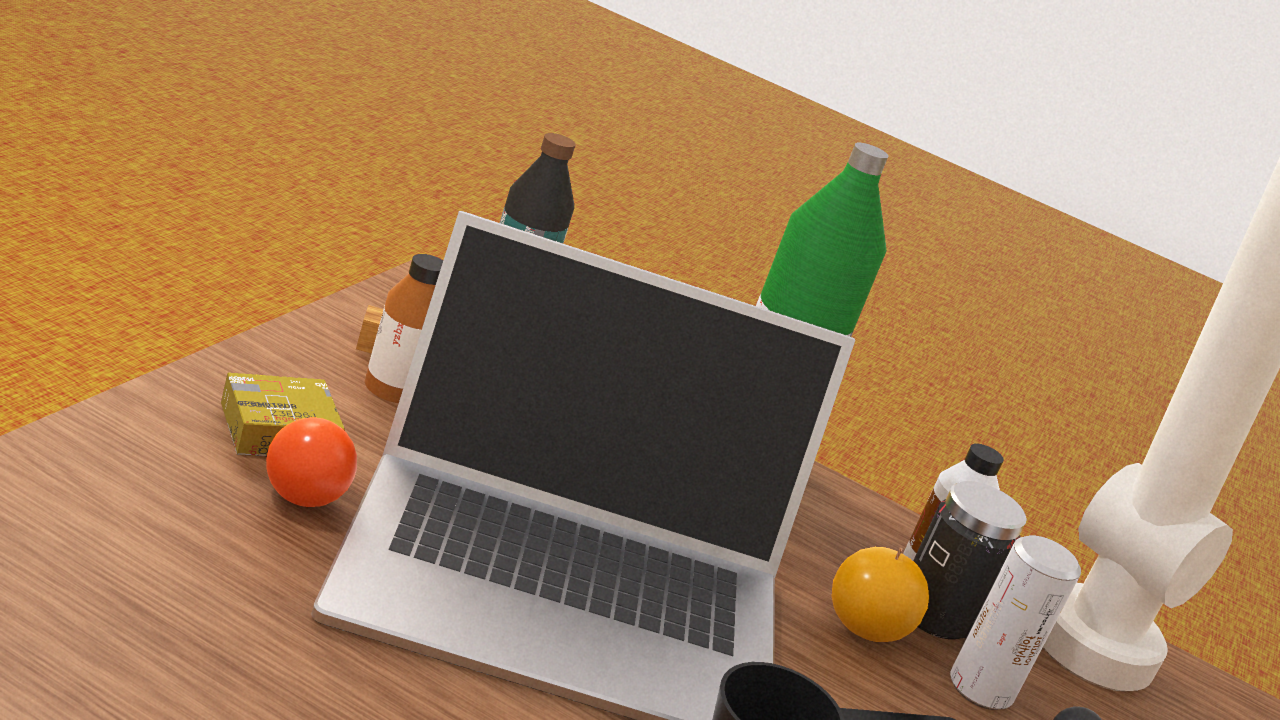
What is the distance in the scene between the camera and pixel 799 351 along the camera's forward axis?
4.193ft

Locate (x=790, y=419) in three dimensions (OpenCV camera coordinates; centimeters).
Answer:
(12.0, 4.7, 128.3)

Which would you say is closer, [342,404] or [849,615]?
[849,615]

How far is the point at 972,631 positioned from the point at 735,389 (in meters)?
0.262

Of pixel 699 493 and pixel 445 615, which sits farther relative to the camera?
pixel 699 493

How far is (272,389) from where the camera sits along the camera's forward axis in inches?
50.17

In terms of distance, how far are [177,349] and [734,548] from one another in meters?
1.989

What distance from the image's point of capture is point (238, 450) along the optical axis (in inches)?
48.43

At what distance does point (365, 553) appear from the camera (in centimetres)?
115.2

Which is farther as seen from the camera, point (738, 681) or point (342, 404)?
point (342, 404)

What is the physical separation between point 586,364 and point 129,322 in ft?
6.626

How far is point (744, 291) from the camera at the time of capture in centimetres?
414.6

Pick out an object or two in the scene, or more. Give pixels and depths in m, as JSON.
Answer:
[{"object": "laptop", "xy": [587, 478], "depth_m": 1.283}, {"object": "can", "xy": [1015, 622], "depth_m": 1.206}]

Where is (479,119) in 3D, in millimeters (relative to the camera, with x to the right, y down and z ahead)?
(-465, -696, 4667)

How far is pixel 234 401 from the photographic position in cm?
125.0

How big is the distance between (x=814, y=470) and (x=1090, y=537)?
0.279m

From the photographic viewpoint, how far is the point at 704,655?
117.1cm

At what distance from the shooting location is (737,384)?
127.9 cm
